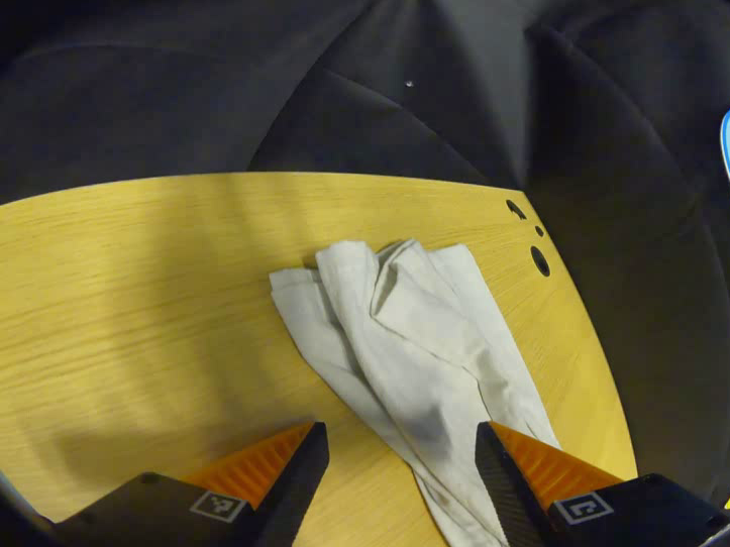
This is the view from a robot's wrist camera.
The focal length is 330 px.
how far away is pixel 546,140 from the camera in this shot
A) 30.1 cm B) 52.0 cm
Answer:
B
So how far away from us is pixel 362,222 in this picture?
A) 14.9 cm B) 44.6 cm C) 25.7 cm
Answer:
C
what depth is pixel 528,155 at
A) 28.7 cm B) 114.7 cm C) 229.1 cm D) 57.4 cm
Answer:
D
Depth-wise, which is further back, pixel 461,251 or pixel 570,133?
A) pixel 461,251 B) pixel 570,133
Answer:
B
